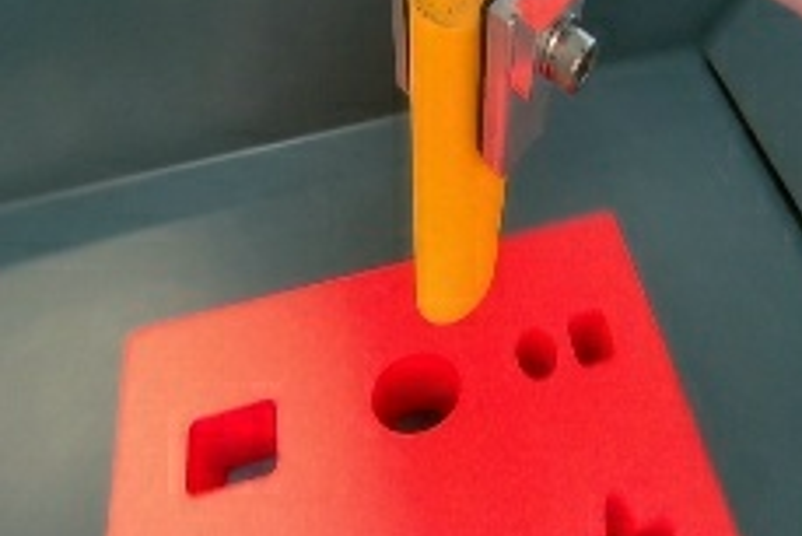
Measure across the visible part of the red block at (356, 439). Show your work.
True size ~ 22.9 cm
Edges: (120, 439), (698, 439)
Size in the image = 698 - 120 = 578 px
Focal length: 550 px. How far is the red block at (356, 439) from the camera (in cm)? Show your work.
Depth = focal length * true size / size in the image = 550 * 22.9 / 578 = 21.8 cm
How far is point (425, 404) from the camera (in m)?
0.253
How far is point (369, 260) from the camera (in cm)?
31.2
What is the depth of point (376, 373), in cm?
22.9
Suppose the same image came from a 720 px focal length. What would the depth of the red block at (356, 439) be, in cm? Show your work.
Depth = focal length * true size / size in the image = 720 * 22.9 / 578 = 28.5 cm
